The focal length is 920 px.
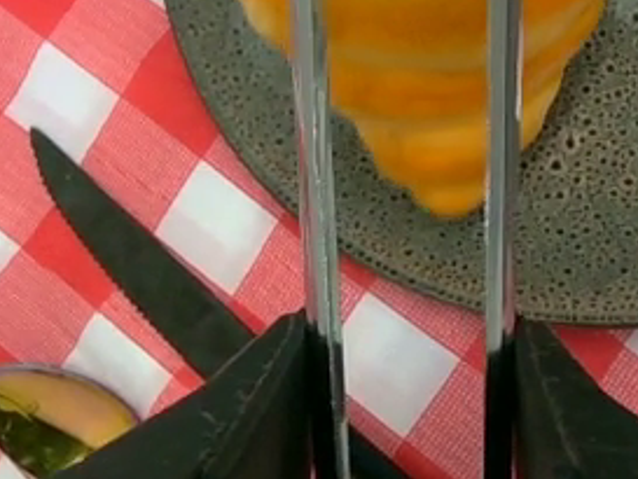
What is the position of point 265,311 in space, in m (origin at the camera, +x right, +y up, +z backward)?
(-0.014, -0.021, -0.267)

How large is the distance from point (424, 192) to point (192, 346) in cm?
9.5

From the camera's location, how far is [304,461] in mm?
136

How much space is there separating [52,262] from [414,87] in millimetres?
153

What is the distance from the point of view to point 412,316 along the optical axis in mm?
251

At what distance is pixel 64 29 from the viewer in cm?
29.6

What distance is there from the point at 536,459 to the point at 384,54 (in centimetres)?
9.5

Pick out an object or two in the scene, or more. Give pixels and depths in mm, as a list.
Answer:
- knife [143,274]: 280 mm
- croissant [403,64]: 176 mm

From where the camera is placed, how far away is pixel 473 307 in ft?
0.764

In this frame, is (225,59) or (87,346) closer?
(225,59)

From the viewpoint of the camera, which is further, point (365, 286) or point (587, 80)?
point (365, 286)

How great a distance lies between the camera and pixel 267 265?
267mm

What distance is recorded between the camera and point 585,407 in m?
0.101

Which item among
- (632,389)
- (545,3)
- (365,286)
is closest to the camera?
(545,3)

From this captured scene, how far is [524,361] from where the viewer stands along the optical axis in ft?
0.402

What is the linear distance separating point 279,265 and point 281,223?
0.039 ft

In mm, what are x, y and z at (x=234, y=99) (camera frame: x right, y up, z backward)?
(-22, 39, -257)

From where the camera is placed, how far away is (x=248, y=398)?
111 mm
